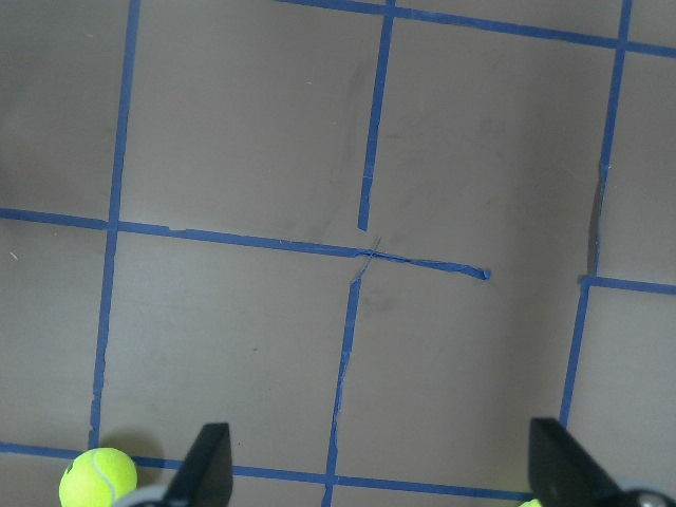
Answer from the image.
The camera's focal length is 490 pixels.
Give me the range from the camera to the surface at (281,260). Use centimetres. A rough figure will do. 49 cm.
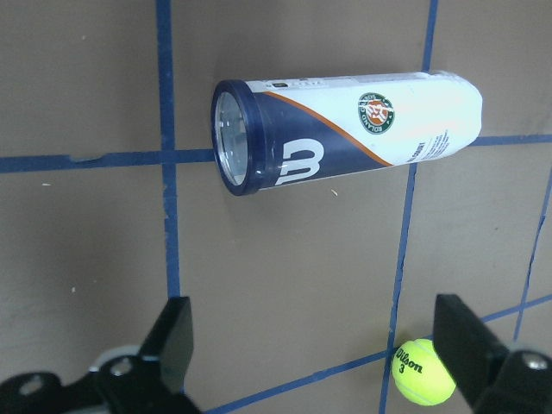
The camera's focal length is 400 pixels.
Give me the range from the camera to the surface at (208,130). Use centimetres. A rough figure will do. 31 cm.
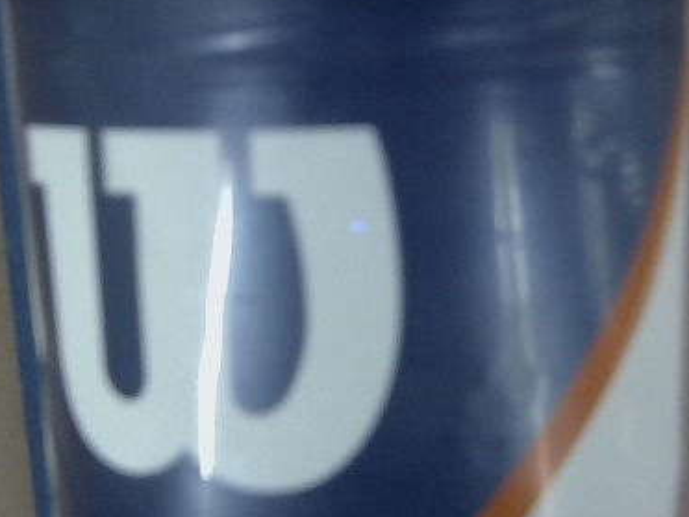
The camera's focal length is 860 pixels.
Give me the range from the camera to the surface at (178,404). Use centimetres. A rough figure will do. 12 cm.
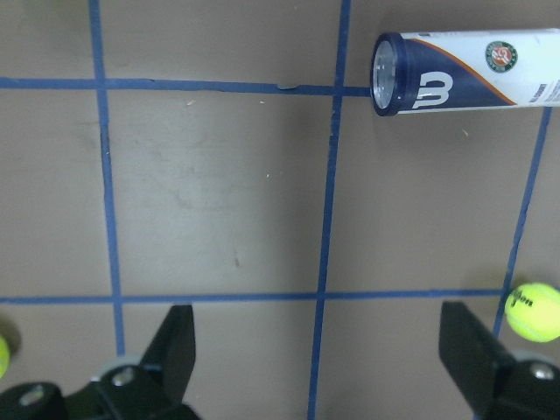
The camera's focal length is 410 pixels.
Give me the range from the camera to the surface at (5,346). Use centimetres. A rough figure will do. 46 cm.
